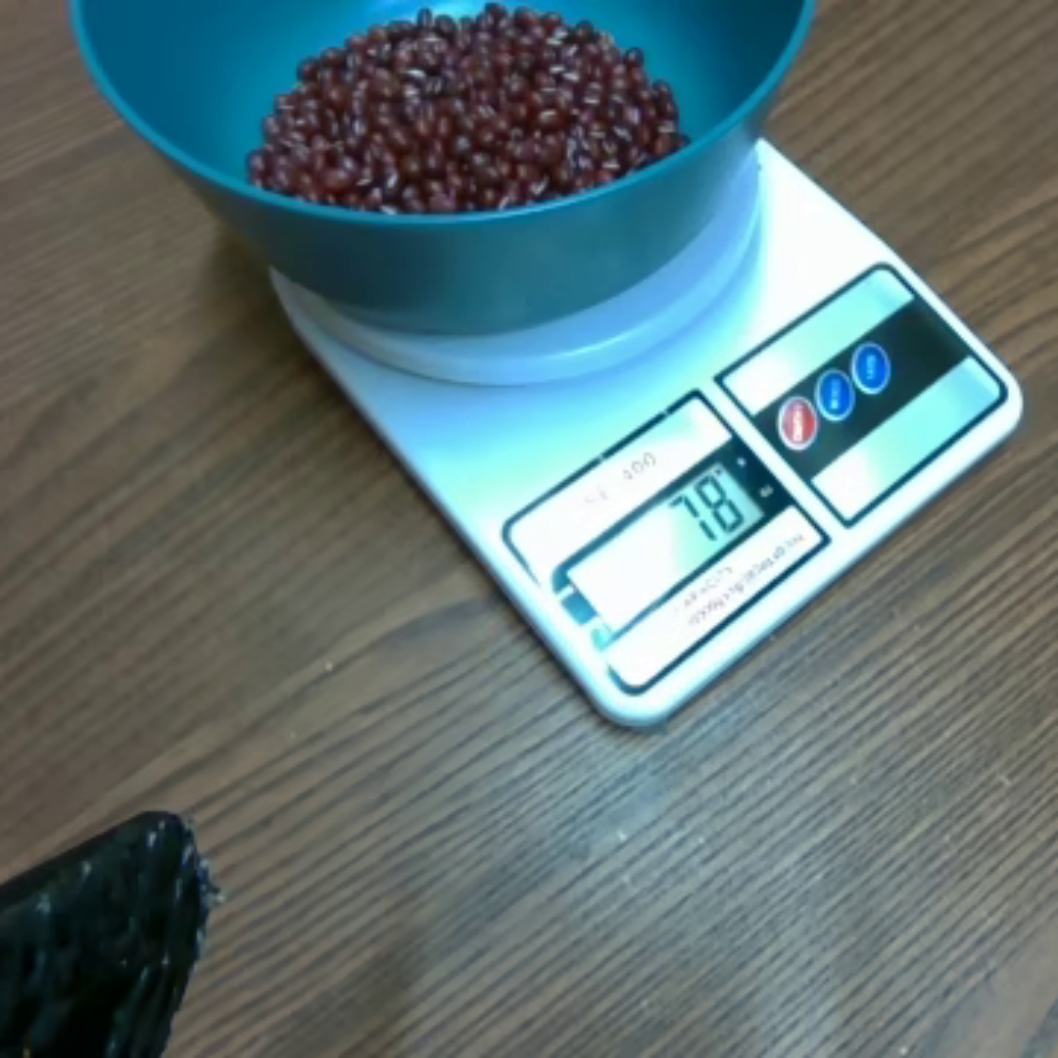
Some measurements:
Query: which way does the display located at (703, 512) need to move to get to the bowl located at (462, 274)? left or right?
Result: Left.
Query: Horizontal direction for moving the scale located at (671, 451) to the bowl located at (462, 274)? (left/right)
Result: Left.
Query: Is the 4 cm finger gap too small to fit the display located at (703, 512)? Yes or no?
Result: No.
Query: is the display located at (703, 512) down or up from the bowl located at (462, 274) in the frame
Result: Down.
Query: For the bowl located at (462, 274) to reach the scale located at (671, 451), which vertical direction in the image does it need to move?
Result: Down.
